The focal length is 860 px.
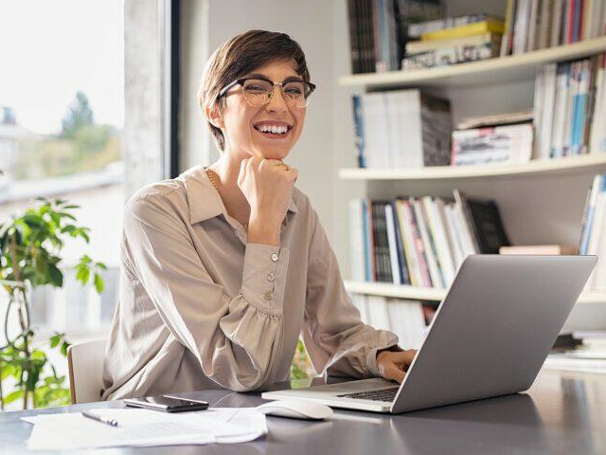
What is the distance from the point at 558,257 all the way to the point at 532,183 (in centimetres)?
167

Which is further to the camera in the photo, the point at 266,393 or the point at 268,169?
the point at 268,169

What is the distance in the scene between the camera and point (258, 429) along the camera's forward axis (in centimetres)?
101

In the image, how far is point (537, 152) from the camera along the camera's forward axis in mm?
2664

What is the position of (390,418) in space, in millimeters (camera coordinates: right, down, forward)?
(116, 252, 1136)

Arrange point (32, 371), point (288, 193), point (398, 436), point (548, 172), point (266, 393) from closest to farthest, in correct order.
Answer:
1. point (398, 436)
2. point (266, 393)
3. point (288, 193)
4. point (32, 371)
5. point (548, 172)

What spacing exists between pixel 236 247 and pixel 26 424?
703 mm

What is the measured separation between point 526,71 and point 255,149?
134 centimetres

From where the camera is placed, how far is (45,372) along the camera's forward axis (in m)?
3.07

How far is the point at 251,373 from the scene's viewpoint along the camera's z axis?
1441 millimetres

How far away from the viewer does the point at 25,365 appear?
2299mm

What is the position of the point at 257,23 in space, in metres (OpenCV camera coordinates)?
(-0.17, -0.75, 3.12)

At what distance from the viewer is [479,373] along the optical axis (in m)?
1.27

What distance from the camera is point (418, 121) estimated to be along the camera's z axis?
293cm

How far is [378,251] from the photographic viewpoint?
301cm

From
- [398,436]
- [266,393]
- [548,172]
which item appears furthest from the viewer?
[548,172]

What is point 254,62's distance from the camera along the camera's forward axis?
5.70ft

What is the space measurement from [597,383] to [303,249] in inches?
25.7

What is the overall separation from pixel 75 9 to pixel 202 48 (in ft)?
1.51

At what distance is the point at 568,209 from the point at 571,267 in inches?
61.1

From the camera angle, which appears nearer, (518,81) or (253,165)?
(253,165)

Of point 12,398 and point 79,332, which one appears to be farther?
point 79,332

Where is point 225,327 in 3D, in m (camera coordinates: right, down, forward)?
(-0.13, 0.17, 1.46)
